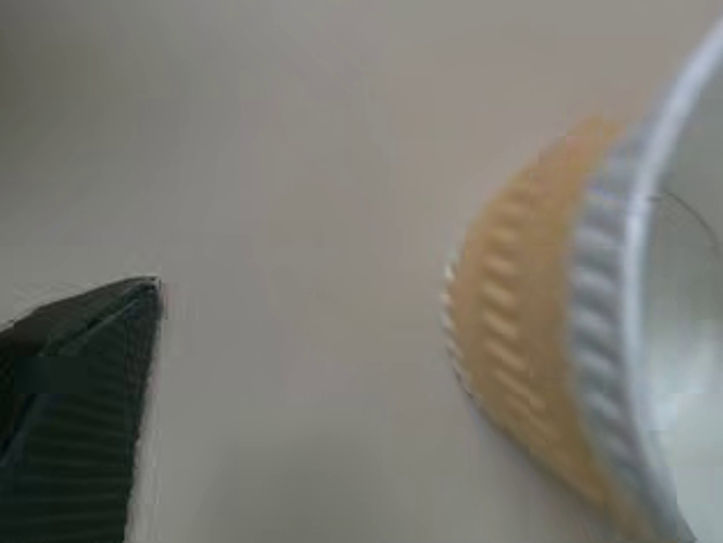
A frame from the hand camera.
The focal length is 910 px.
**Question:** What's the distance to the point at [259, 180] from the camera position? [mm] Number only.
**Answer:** 163

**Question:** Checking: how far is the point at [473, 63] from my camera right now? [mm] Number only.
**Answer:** 175

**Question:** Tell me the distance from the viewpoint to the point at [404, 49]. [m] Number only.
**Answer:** 0.172

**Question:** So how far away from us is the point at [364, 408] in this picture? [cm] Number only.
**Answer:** 16.6

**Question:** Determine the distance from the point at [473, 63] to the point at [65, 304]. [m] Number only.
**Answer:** 0.109

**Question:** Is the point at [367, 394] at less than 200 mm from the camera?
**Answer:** Yes

